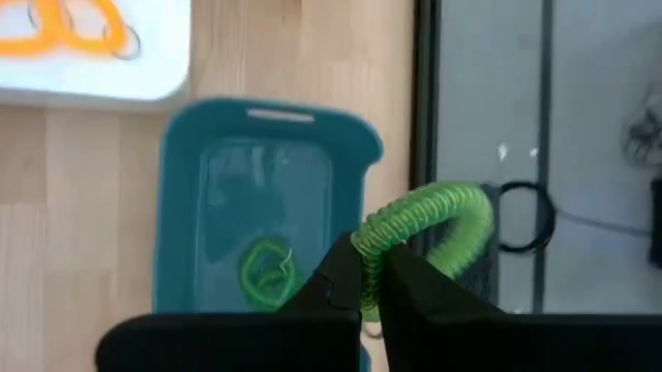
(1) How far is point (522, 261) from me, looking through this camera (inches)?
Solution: Somewhere near 56 inches.
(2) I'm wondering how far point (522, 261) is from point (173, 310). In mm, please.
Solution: Close to 1532 millimetres.
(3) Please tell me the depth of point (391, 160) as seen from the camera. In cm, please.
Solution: Point (391, 160) sits about 32 centimetres away.
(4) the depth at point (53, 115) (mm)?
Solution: Depth: 240 millimetres.
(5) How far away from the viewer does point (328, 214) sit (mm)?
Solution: It's 296 millimetres away.
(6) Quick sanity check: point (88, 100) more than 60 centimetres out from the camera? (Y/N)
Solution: N
